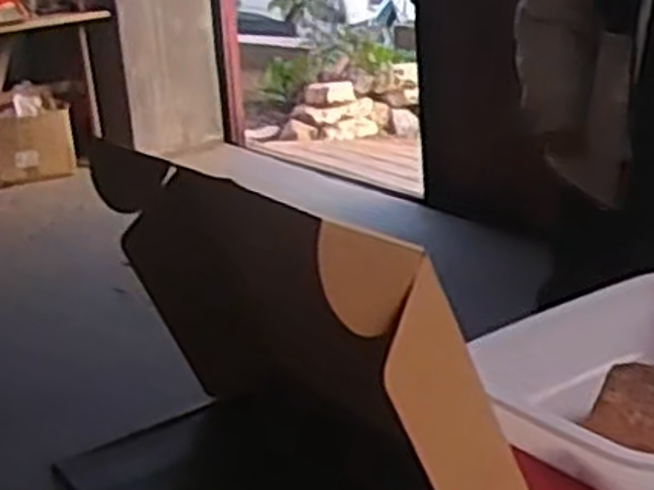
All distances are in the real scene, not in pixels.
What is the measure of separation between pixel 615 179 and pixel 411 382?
3.318 ft

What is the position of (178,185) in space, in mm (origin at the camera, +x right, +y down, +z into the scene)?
(-131, -53, 853)

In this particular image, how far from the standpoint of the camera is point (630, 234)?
5.276 feet

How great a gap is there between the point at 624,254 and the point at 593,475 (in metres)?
0.830

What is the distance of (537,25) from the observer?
62.00 inches

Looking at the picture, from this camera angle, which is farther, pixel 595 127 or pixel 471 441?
pixel 595 127

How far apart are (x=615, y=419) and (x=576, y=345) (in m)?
0.245

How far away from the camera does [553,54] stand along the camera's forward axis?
5.216 ft

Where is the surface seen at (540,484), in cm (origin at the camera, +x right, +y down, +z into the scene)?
(18.4, 20.9, 85.6)

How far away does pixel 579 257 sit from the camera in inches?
64.31

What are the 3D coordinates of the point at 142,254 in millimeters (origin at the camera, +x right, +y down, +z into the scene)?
(-167, 8, 873)

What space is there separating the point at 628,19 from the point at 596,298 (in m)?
0.508

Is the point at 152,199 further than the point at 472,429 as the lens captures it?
Yes

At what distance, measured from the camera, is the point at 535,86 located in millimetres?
1601

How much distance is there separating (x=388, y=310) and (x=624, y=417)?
0.406 meters

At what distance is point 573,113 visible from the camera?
1.594 meters

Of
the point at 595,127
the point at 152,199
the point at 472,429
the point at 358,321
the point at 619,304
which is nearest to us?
the point at 358,321

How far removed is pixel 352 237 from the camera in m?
0.548

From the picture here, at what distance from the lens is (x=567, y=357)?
1.126 meters

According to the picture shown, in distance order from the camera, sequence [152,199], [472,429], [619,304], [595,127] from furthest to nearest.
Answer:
[595,127] > [619,304] > [152,199] > [472,429]

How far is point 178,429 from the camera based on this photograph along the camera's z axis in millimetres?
870
